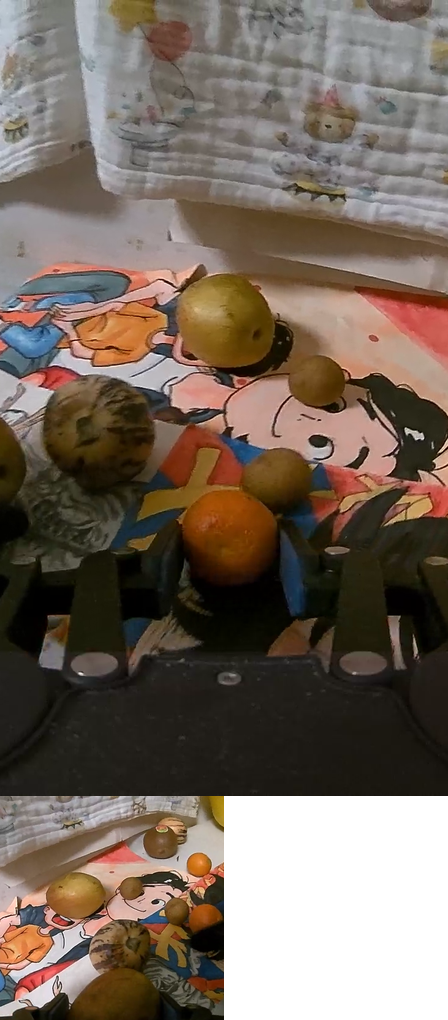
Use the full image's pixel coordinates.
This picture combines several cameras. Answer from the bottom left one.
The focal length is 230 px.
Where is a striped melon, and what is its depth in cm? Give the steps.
Pixel: (120, 947)
Opposite edges: (89, 948), (150, 944)
Size in pixels = sqrt((150 - 89)**2 + (948 - 944)**2) = 61 px
Actual size ~ 4.9 cm
Depth = focal length * actual size / size in pixels = 230 * 4.9 / 61 = 18.5 cm
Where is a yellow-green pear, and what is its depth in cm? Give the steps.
Pixel: (75, 894)
Opposite edges: (51, 909), (101, 882)
Size in pixels = sqrt((101 - 51)**2 + (909 - 882)**2) = 57 px
Actual size ~ 6.4 cm
Depth = focal length * actual size / size in pixels = 230 * 6.4 / 57 = 25.8 cm
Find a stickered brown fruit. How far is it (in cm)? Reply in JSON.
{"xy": [161, 842], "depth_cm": 32.5}
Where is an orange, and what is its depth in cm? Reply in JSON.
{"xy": [205, 917], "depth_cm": 18.7}
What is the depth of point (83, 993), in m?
0.135
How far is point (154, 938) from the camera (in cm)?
22.6
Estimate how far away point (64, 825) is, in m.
0.256
